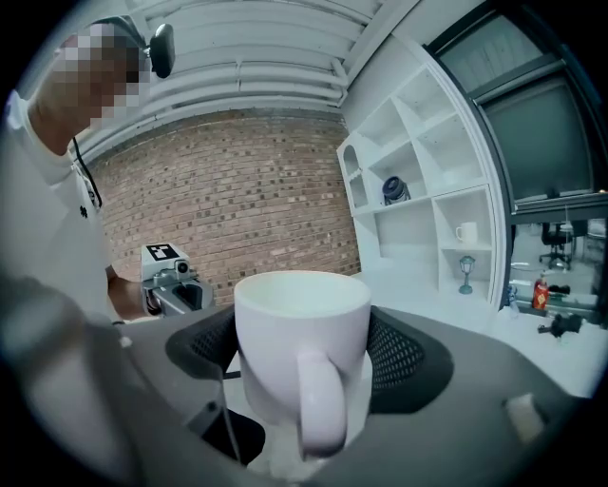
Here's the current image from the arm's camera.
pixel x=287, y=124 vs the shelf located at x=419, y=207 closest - the shelf located at x=419, y=207
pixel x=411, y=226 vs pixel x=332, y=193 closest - pixel x=411, y=226
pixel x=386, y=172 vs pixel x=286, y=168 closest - pixel x=386, y=172
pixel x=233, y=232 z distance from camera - 1.090 m
